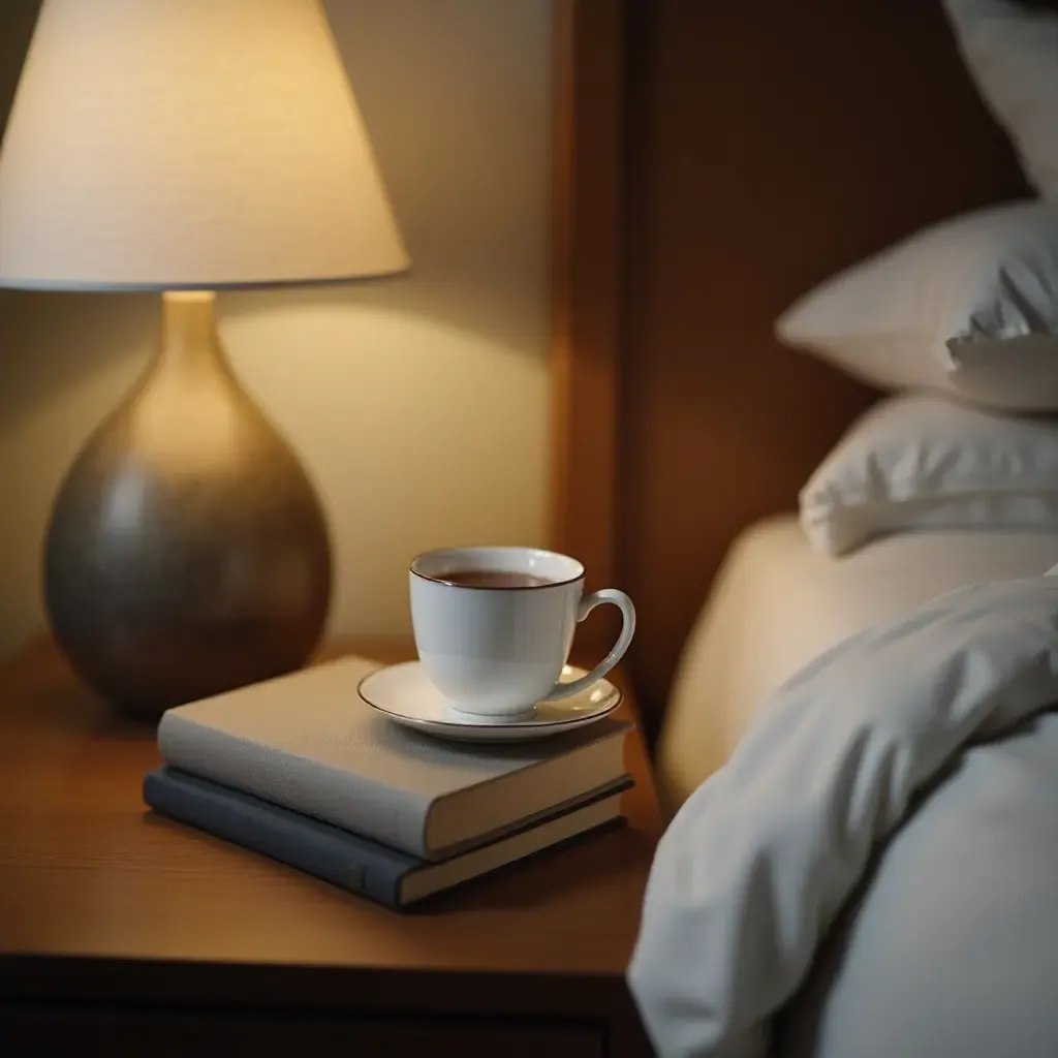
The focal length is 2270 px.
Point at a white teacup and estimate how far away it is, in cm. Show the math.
Location: (503, 625)
Endpoints: (412, 617), (630, 638)
Apparent size = √((630 − 412)² + (638 − 617)²) = 219 px
Physical size ≈ 11.7 cm
Distance from the camera = focal length × physical size / apparent size = 2270 × 11.7 / 219 = 121.3 cm
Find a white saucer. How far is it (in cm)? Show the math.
Location: (467, 727)
Endpoints: (361, 697), (609, 714)
Apparent size = √((609 − 361)² + (714 − 697)²) = 249 px
Physical size ≈ 13.6 cm
Distance from the camera = focal length × physical size / apparent size = 2270 × 13.6 / 249 = 124.0 cm
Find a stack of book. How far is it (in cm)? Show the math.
Location: (376, 784)
Endpoints: (151, 772), (621, 818)
Apparent size = √((621 − 151)² + (818 − 772)²) = 472 px
Physical size ≈ 25.0 cm
Distance from the camera = focal length × physical size / apparent size = 2270 × 25.0 / 472 = 120.2 cm
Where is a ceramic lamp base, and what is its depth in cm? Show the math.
Location: (184, 537)
Endpoints: (175, 703), (200, 293)
Apparent size = √((200 − 175)² + (703 − 293)²) = 411 px
Physical size ≈ 25.0 cm
Distance from the camera = focal length × physical size / apparent size = 2270 × 25.0 / 411 = 138.1 cm
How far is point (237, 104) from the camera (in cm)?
131.8
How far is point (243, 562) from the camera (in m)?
1.38
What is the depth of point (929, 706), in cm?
101.6
